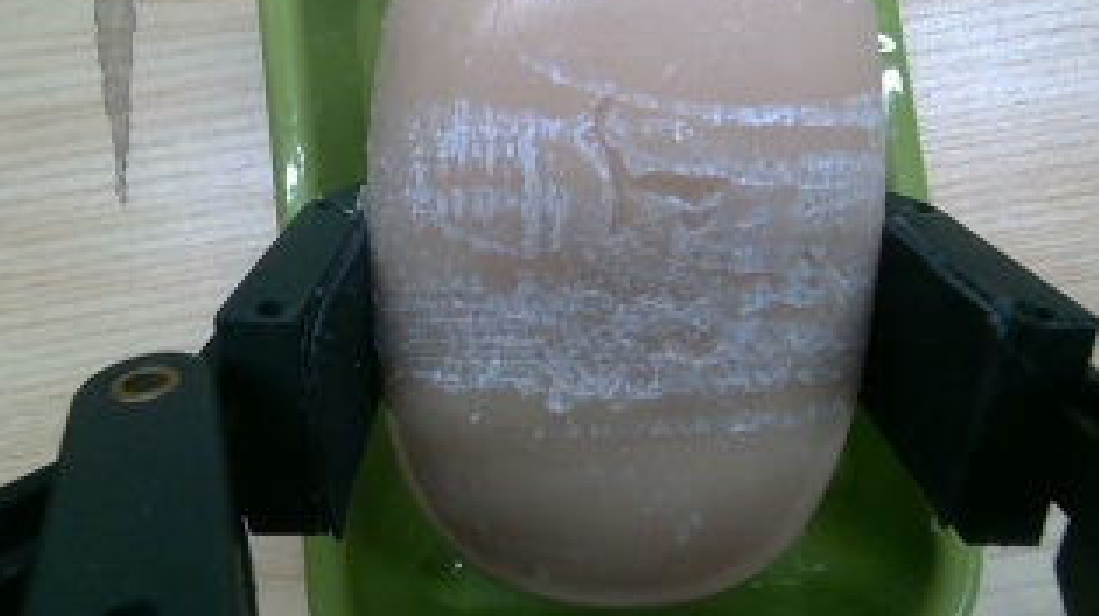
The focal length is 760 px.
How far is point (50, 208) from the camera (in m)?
0.15
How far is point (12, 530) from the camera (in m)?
0.06
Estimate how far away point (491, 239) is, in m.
0.07
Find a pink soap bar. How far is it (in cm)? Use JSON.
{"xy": [624, 197], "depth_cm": 6.9}
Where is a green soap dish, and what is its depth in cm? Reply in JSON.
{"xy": [302, 71], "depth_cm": 11.7}
